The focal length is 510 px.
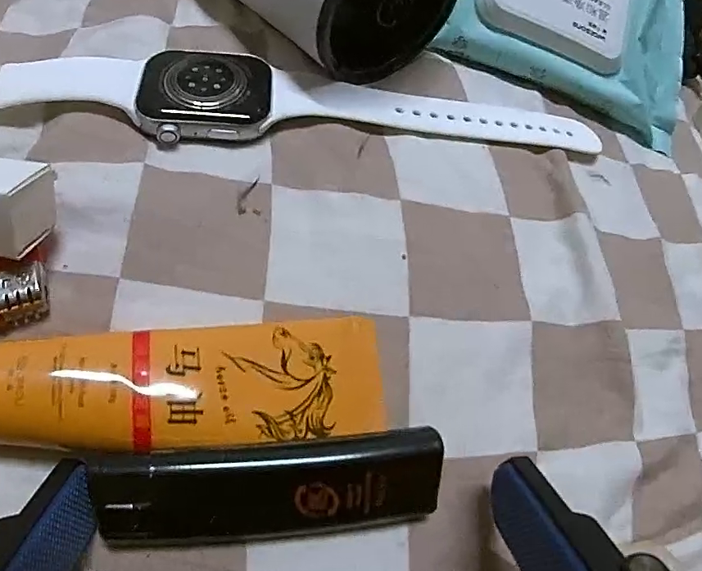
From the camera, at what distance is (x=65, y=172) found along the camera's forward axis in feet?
0.433

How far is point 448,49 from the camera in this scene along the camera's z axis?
19.3 cm

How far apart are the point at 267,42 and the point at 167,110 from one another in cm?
5.6

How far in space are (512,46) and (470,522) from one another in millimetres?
178

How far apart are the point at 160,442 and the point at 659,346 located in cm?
16.3

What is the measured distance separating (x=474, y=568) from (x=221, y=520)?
6.6 cm

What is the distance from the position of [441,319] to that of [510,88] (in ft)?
0.381

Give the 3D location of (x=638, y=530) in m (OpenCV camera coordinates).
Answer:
(0.093, 0.074, 0.126)

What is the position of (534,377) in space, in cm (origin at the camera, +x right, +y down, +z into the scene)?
(5.4, 2.6, 13.9)

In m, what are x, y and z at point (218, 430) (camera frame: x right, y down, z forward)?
(-0.029, 0.032, 0.105)

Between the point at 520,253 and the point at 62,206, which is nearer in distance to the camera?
the point at 62,206

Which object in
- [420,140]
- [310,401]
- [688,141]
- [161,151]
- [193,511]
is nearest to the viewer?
[193,511]

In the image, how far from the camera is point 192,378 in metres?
0.107

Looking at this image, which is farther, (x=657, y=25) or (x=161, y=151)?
(x=657, y=25)

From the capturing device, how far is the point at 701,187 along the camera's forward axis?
0.675ft

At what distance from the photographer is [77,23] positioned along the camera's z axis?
0.162 m

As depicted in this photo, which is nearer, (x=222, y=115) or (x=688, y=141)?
(x=222, y=115)

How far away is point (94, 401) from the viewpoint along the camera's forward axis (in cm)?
9.6

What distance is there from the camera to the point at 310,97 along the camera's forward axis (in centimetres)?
16.1

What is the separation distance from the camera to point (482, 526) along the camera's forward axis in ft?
0.387

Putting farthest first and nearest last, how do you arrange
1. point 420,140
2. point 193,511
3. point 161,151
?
point 420,140 > point 161,151 > point 193,511

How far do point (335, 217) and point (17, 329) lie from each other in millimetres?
95

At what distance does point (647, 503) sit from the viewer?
13.1 cm
